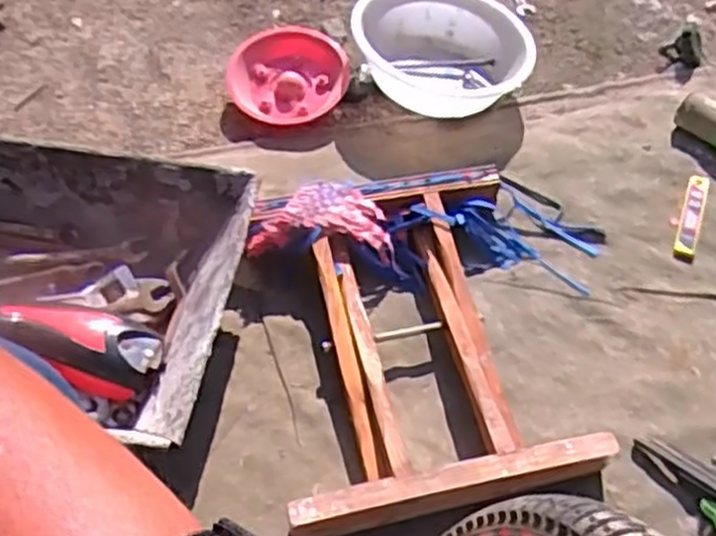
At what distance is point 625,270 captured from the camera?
0.916m

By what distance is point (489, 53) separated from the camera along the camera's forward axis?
1111mm

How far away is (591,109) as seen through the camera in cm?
107.6

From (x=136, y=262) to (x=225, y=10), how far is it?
518mm

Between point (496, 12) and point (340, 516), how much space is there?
73.4cm

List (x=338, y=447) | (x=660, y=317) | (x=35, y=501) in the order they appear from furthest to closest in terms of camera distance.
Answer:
1. (x=660, y=317)
2. (x=338, y=447)
3. (x=35, y=501)

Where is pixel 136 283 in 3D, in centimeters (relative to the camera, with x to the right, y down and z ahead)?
(-24.0, 1.7, 86.9)

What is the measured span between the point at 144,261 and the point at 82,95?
1.130 ft

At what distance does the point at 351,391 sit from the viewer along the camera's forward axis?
0.793 metres

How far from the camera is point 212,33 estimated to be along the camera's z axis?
120.7 cm

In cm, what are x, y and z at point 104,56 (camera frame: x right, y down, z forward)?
(-37.4, -31.2, 118.4)

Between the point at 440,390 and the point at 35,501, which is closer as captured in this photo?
the point at 35,501

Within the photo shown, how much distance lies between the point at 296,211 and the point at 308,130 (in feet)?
0.680

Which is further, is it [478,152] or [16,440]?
[478,152]

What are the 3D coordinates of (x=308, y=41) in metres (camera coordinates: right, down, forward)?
(-0.071, -0.330, 1.146)

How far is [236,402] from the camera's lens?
2.696ft

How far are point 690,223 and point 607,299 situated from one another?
0.155m

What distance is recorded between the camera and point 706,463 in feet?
2.547

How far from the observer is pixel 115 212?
0.899 metres

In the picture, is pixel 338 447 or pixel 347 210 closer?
pixel 338 447

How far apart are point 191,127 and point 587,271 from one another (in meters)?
0.571

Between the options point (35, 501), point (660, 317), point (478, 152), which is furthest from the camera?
point (478, 152)

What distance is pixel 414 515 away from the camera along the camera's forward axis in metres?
0.734
